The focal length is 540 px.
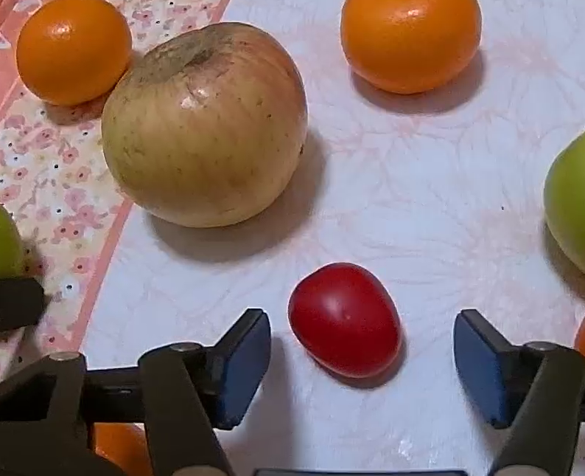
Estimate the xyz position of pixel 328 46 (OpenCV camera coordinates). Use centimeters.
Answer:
(1.6, -8.9, 24.7)

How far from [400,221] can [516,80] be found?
87mm

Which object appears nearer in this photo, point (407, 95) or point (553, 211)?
point (553, 211)

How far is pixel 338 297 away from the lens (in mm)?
155

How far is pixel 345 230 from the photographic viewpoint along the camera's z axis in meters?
0.194

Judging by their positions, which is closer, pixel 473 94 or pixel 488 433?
pixel 488 433

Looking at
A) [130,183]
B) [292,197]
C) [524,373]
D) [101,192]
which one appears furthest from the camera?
[101,192]

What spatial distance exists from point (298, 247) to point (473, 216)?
6.3cm

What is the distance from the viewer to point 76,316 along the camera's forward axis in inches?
7.76

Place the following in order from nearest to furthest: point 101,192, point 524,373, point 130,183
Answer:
point 524,373 < point 130,183 < point 101,192

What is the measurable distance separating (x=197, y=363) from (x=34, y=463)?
1.84 inches

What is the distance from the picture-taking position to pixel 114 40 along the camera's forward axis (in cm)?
24.0

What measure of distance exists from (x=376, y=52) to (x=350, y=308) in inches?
4.04

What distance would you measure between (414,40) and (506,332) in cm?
11.1

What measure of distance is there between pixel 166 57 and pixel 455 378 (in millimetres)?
138

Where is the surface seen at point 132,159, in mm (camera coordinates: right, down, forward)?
(-50, -24, 167)

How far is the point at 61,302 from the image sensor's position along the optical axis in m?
0.201

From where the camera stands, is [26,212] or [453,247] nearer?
[453,247]

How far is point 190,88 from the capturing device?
0.160 m

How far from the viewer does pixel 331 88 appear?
0.232 m

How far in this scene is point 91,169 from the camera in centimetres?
23.5

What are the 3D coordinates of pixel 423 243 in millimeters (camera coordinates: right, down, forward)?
(45, 2, 185)

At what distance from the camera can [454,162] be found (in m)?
0.200
